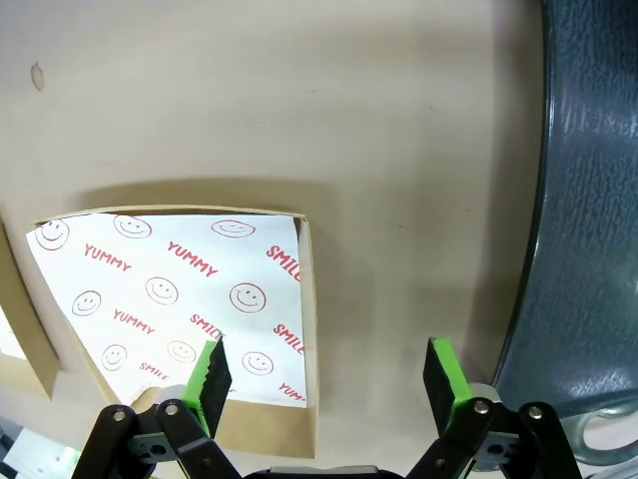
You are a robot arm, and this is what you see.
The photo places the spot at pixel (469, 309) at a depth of 16.1 centimeters.
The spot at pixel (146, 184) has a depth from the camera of 15.2 centimeters.
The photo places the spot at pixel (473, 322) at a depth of 16.4 centimeters.
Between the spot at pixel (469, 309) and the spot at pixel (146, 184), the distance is 16.2 centimeters.
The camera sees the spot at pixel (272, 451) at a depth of 18.3 centimeters.
